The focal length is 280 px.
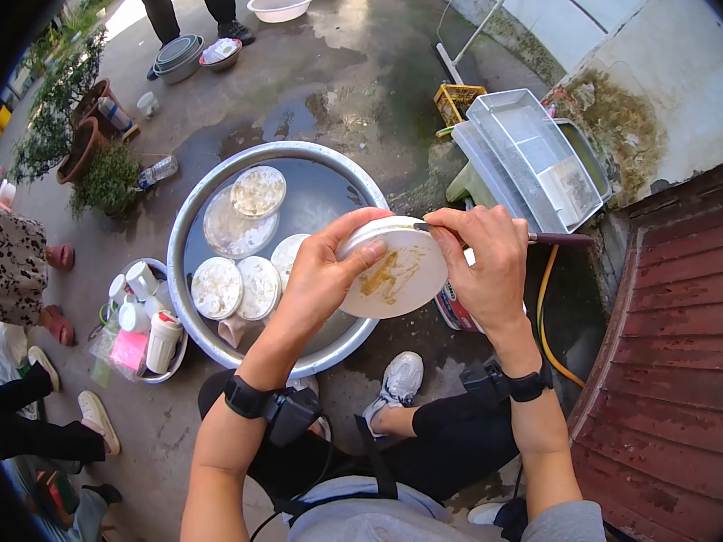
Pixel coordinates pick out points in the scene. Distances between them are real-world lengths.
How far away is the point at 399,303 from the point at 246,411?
217 mm

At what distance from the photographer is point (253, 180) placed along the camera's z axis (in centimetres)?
64.1

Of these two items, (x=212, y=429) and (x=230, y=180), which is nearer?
(x=212, y=429)

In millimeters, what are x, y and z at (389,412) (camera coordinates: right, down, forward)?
(60, 322, 572)

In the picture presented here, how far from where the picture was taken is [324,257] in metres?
0.249

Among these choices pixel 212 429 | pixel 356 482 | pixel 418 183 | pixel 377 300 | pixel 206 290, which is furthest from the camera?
pixel 418 183

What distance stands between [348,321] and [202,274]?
1.231 ft

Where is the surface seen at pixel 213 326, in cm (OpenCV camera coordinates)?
(-35.5, 12.8, 58.8)

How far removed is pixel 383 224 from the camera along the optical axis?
26.8 centimetres

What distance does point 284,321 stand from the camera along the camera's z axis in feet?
0.732

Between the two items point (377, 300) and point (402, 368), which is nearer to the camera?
point (377, 300)

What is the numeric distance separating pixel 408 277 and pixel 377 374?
0.480 m

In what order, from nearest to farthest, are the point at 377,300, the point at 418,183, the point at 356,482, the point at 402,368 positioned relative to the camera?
1. the point at 377,300
2. the point at 356,482
3. the point at 402,368
4. the point at 418,183

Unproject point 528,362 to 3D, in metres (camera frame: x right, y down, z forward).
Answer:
(0.168, 0.092, 0.233)

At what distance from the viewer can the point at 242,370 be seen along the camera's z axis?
0.740 feet

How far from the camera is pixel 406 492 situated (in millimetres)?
354

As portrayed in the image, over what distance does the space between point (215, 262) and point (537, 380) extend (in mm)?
666

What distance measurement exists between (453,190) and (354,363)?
54.6 cm

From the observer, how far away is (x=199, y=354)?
662 mm

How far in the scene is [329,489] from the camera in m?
0.351

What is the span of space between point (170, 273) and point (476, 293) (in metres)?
0.655

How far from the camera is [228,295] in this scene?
1.949 ft
